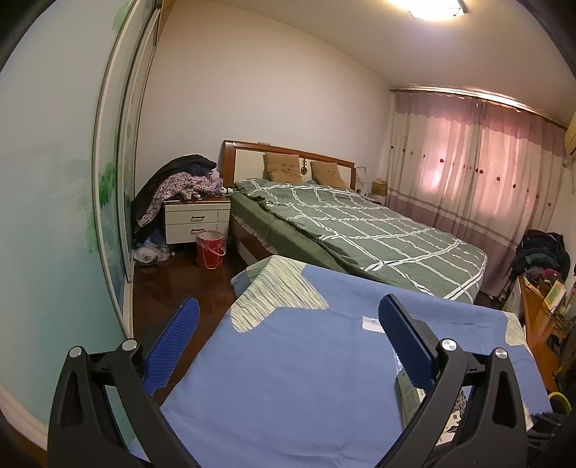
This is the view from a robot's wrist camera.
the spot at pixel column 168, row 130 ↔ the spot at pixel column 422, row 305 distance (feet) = 7.7
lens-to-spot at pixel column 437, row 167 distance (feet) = 8.8
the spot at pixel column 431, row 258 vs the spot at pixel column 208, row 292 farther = spot at pixel column 208, row 292
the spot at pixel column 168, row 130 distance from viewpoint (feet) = 5.9
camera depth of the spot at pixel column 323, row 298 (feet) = 1.2
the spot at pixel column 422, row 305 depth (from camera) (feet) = 1.2
